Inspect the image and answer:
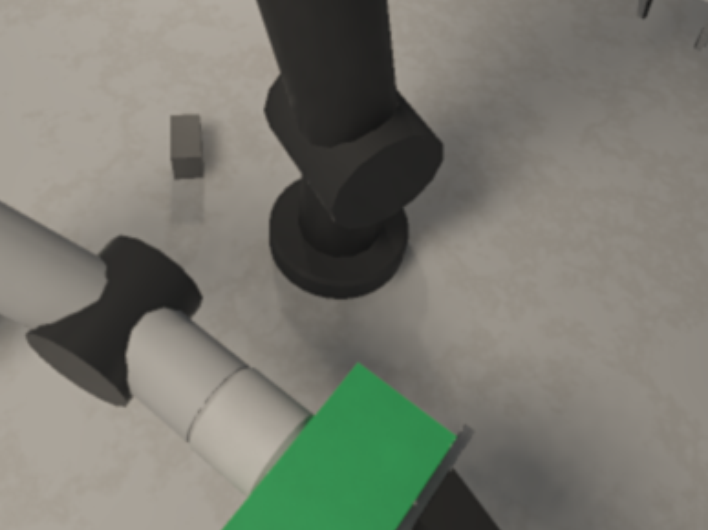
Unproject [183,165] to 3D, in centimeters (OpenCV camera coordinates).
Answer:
(-18.2, -10.8, 73.0)

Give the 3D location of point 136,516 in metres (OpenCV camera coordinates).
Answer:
(-0.176, 0.203, 0.574)

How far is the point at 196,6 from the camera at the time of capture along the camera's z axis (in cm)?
90.0

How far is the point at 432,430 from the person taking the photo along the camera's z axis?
31.9 centimetres

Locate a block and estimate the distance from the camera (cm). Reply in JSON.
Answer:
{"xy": [187, 147], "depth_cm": 72.7}

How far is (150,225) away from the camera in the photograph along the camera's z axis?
71.6cm

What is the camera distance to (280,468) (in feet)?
0.994

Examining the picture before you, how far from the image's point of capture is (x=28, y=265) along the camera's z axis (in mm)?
310

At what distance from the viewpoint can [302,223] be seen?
2.200 ft

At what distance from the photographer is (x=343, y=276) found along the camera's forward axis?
667 mm

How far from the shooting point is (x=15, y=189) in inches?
28.49
